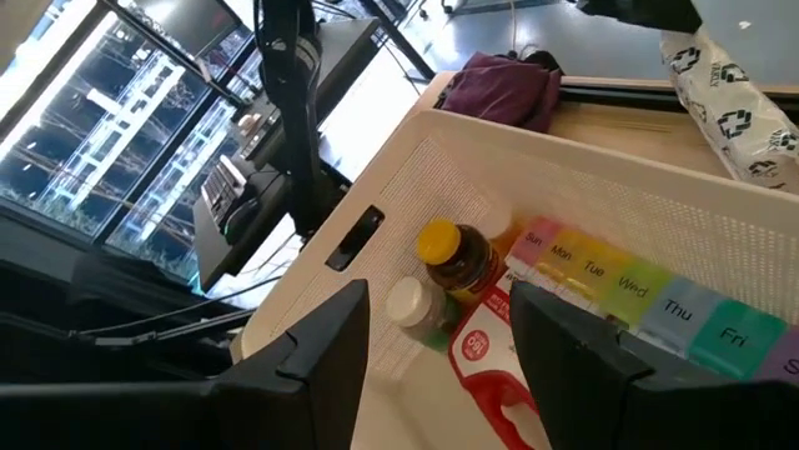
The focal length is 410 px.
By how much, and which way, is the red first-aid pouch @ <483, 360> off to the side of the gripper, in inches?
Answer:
In the left-right direction, the red first-aid pouch @ <483, 360> is displaced from the claw by 2.3 inches to the right.
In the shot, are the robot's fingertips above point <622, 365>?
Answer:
Yes.
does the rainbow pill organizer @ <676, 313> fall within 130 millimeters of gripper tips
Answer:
No
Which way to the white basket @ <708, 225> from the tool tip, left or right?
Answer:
Relative to the gripper, the white basket @ <708, 225> is on the right.
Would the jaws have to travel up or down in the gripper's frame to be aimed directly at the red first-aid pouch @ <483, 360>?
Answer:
For pointing at the red first-aid pouch @ <483, 360>, the required vertical shift in the gripper's frame is down.
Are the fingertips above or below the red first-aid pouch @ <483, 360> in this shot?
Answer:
The fingertips appear above the red first-aid pouch @ <483, 360> in the shot.
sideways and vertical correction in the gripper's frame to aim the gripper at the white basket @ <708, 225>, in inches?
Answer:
To center the white basket @ <708, 225> on the tool axis, the gripper moves 6.0 inches to the right and 0.8 inches down.
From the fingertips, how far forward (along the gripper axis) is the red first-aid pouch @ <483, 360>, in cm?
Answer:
For the fingertips to be even with the red first-aid pouch @ <483, 360>, the arm must advance 20.4 centimeters.
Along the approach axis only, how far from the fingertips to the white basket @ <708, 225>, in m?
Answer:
Along the gripper's pointing direction, the white basket @ <708, 225> lies ahead of the fingertips by 0.109 meters.
